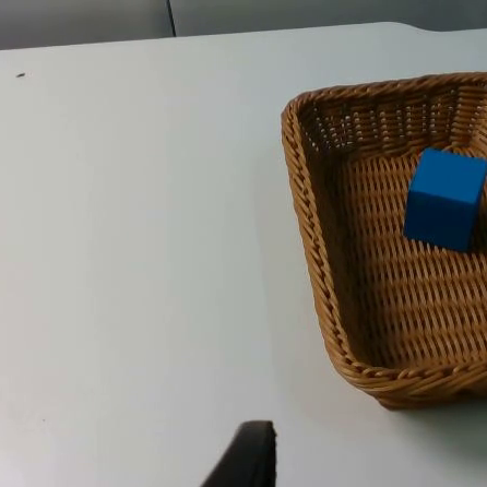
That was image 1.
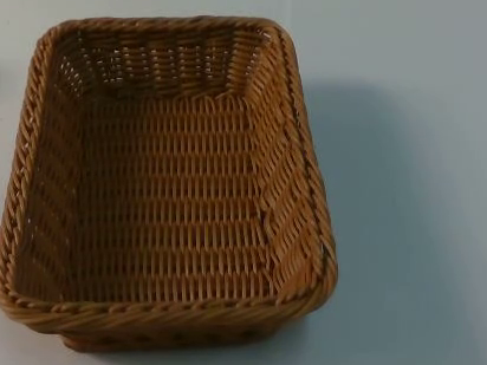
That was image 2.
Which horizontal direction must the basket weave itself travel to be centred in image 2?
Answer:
right
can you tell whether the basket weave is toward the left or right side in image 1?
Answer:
right
